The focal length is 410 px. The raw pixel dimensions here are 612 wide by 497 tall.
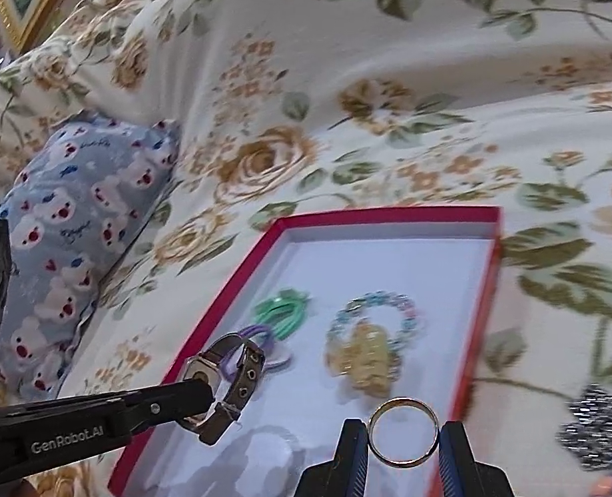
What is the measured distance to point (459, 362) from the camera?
225 millimetres

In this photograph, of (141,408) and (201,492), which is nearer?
(141,408)

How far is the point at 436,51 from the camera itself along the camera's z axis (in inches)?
18.36

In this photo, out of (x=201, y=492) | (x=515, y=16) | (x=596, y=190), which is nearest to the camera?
(x=201, y=492)

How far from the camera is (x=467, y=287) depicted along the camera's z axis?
0.880 feet

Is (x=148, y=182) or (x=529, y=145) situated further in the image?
(x=148, y=182)

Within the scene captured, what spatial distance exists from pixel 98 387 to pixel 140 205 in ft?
1.228

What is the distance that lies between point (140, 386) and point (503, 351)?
35.9cm

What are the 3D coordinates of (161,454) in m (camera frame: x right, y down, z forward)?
(-0.117, 0.146, 0.270)

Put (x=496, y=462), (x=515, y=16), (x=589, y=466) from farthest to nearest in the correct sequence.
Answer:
(x=515, y=16) → (x=496, y=462) → (x=589, y=466)

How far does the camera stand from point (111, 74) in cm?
79.8

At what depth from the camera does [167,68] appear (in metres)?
0.707

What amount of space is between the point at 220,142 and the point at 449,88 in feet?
1.210

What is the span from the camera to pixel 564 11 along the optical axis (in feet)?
1.206

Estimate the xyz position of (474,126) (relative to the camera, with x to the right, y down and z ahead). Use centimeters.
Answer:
(19.1, -15.3, 44.6)

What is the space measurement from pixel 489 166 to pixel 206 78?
0.500 metres

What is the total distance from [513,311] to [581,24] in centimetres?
39.0

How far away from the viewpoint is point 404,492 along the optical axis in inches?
6.96

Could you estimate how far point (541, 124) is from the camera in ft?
1.253

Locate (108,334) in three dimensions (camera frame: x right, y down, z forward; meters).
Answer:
(-0.290, 0.106, 0.535)

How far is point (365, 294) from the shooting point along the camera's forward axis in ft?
0.983

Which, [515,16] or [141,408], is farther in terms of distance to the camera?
[515,16]

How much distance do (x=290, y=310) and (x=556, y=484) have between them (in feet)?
0.764
